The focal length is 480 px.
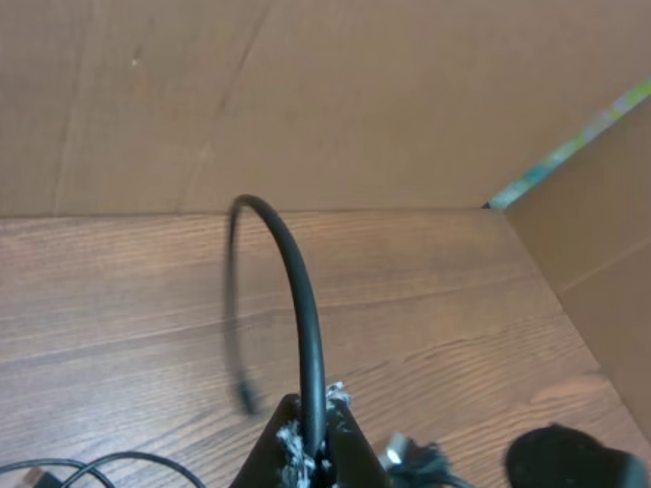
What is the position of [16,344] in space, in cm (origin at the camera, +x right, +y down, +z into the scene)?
(-29.3, 9.6, 44.5)

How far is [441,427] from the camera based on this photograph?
64.5 centimetres

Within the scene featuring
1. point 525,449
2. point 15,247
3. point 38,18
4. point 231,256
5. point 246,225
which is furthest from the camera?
point 246,225

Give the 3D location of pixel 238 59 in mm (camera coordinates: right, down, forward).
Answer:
(-82, -175, 453)

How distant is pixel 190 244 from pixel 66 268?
146mm

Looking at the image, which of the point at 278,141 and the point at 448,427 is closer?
the point at 278,141

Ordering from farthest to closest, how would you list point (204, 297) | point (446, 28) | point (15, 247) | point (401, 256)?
1. point (401, 256)
2. point (204, 297)
3. point (446, 28)
4. point (15, 247)

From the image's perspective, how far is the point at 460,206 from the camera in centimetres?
97.8

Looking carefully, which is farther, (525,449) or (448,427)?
(448,427)

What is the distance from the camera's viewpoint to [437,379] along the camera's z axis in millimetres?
688

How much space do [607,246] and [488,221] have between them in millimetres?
224

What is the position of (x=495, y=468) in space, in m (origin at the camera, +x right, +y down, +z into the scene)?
(0.234, 0.308, 0.651)

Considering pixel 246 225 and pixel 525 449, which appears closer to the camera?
pixel 525 449

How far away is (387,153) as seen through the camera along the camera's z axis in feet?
2.286

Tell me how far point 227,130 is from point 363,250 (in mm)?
321

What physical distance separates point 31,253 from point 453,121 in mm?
562

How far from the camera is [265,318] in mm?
600

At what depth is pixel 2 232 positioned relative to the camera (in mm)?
496

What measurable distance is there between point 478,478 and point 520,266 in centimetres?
47.6

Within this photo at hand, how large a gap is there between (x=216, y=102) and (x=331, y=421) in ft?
1.499

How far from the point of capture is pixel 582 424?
79.5 cm

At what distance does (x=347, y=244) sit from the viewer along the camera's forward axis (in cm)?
75.1

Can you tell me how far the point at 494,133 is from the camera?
76.6cm
